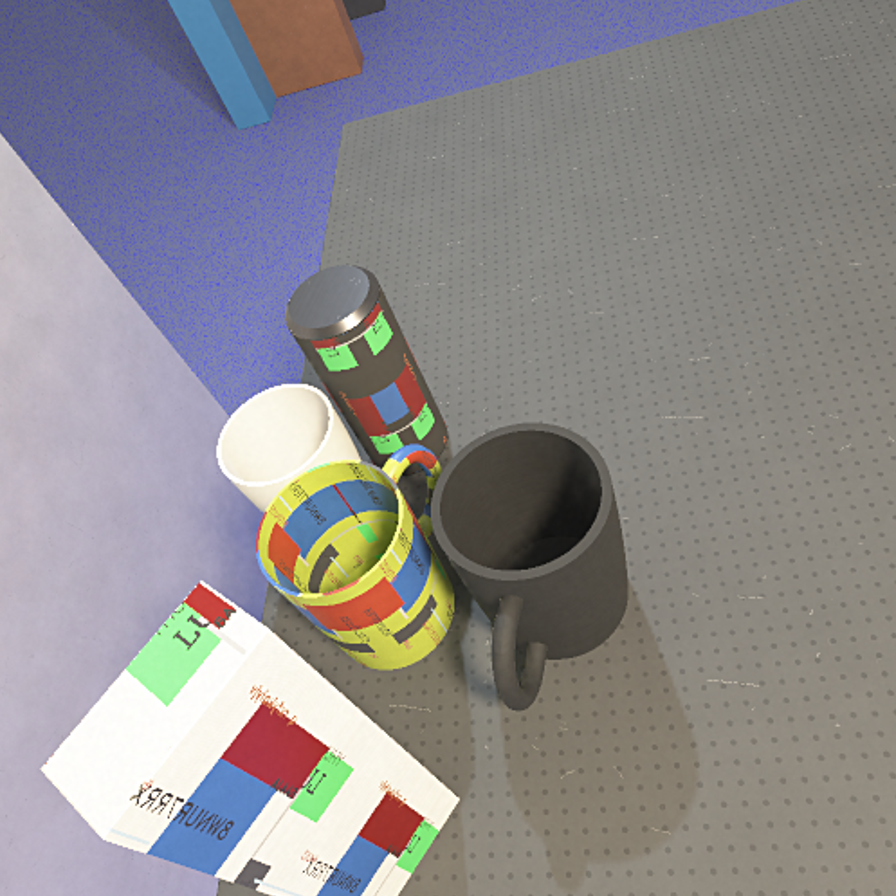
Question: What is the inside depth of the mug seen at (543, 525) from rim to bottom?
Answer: ~0.095 meters.

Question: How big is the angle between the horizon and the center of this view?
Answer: ~50°.

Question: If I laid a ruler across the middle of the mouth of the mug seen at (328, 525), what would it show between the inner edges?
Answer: ~0.072 meters.

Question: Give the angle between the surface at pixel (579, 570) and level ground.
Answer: ~90°.

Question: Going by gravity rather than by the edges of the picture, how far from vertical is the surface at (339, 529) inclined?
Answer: ~1°.

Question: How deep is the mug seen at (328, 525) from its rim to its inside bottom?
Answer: ~0.088 meters.

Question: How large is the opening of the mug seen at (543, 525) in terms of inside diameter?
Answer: ~0.073 meters.

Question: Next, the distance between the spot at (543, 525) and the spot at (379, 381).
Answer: ~0.119 meters.

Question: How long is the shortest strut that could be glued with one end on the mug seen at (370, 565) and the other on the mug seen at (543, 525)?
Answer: ~0.014 meters.

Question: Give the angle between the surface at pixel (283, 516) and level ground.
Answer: ~90°.

